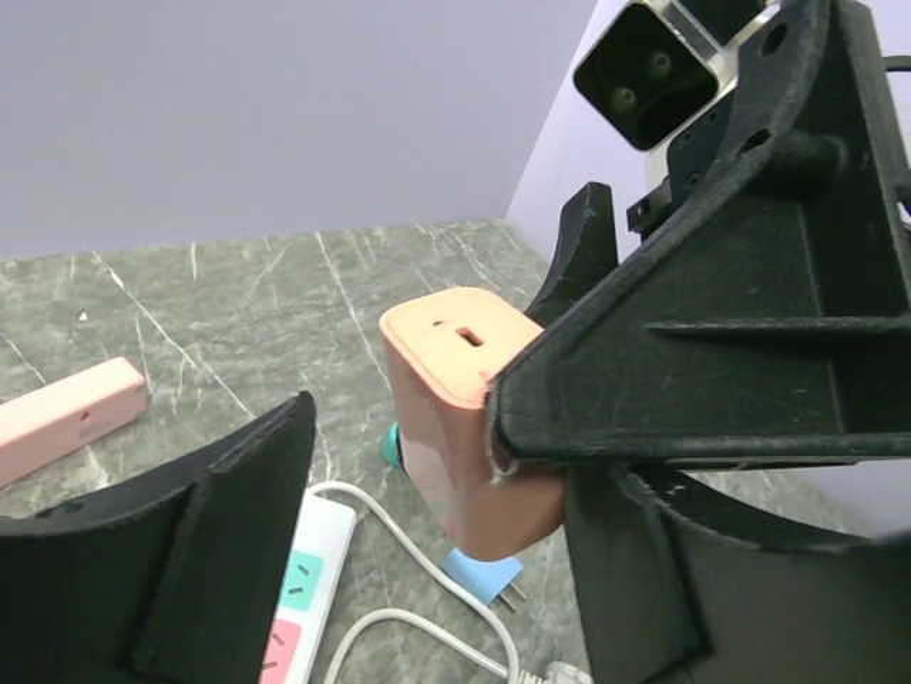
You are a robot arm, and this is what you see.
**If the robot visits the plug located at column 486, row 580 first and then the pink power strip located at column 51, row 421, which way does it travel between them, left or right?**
left

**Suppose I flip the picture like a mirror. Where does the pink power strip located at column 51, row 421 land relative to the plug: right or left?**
right

